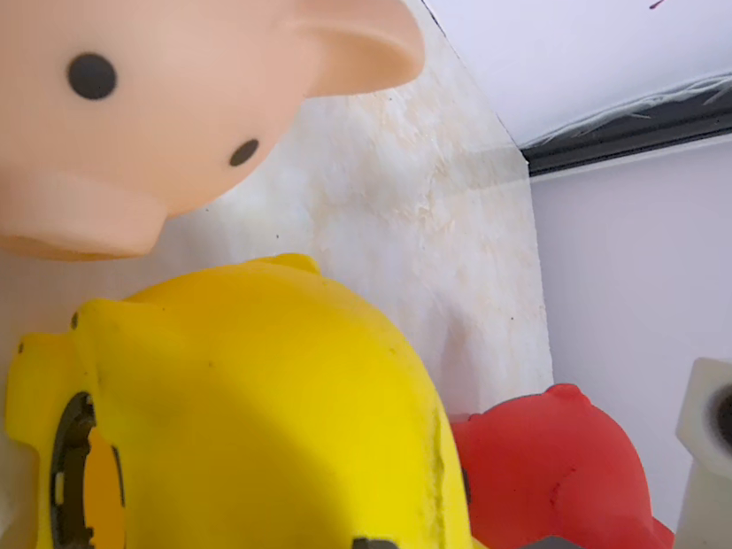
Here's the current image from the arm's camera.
I'd like to know the distance between the point at [353, 408] and the point at [472, 182]. Answer in mm. 487 millimetres.
What is the distance between the camera and the point at [412, 274]? Answer in mm. 415 millimetres.
Estimate how far the point at [412, 274] lies from the point at [545, 463] in the physical scene. Answer in mm. 128 millimetres.
Quick one: depth of the point at [472, 182]? Answer in mm. 582 millimetres.
In terms of distance from the camera, does the point at [114, 200] exceed the point at [545, 463]? (Y/N) N.
Find the depth of the point at [594, 285]. Answer in mm. 837 millimetres.
Estimate, in the real 3D scene, the distance from the point at [114, 200] to the point at [679, 97]. Answer in mm. 863 millimetres.
